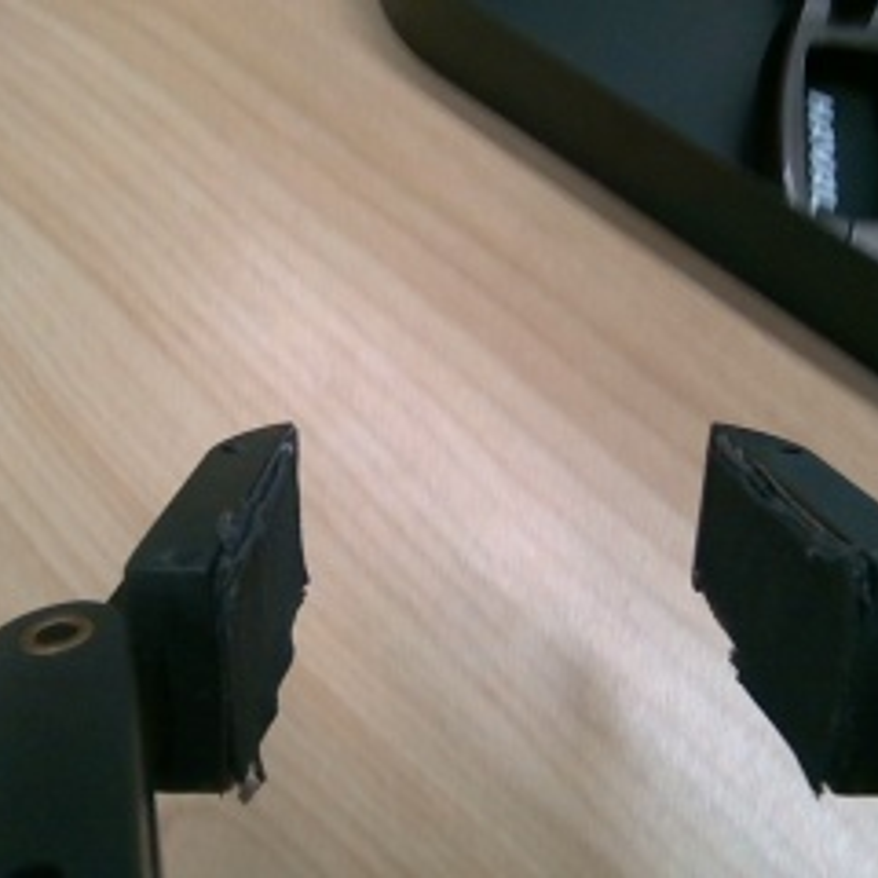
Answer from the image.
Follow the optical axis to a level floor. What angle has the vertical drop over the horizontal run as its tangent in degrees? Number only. 64
